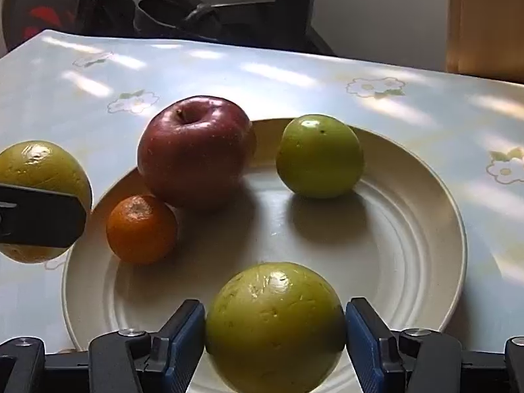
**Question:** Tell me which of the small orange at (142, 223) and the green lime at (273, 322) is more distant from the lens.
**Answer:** The small orange lies farther out.

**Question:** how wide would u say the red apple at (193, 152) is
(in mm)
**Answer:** Looks like 57 millimetres.

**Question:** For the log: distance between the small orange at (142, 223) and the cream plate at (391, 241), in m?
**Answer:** Estimated: 0.127 metres.

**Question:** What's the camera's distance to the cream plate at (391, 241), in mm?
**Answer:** Looks like 247 millimetres.

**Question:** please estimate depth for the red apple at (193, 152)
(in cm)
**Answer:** About 24.6 centimetres from the camera.

